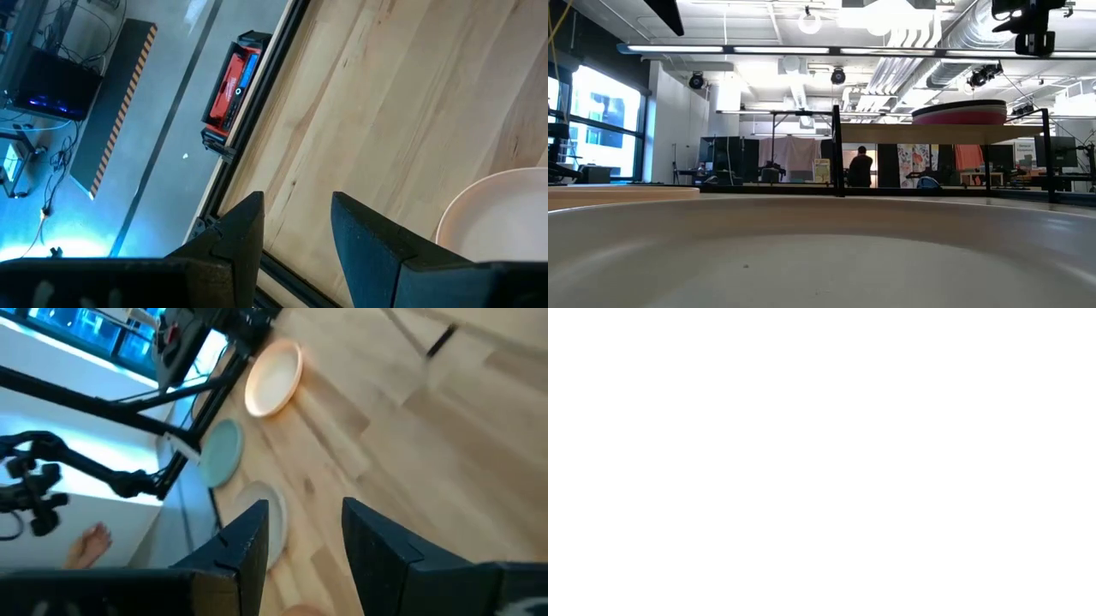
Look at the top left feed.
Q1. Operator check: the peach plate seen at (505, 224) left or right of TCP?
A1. right

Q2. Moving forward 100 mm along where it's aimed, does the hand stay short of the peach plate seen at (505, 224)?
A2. yes

